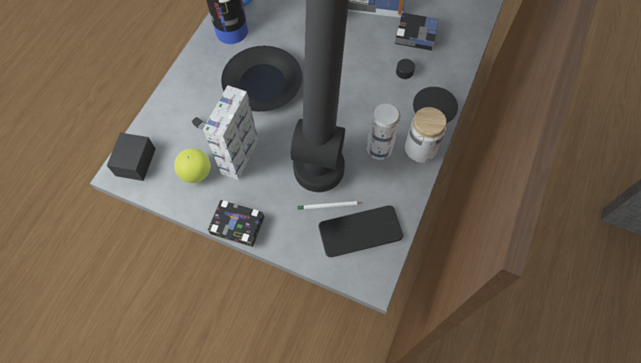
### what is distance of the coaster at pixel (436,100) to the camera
about 1099 mm

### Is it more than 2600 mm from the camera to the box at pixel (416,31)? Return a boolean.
false

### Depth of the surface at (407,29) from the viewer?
about 1152 mm

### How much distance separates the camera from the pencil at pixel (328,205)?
about 993 mm

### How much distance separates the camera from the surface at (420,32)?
about 1147 mm

